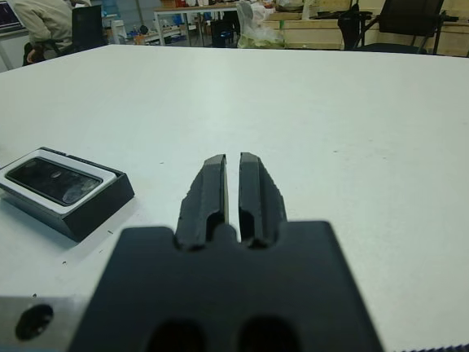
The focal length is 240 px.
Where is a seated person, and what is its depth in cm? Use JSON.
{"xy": [37, 10], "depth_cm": 174.5}
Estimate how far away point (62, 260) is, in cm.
14.4
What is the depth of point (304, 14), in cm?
242.1
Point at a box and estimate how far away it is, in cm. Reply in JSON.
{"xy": [60, 189], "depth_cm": 16.6}
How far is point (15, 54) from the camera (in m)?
2.214
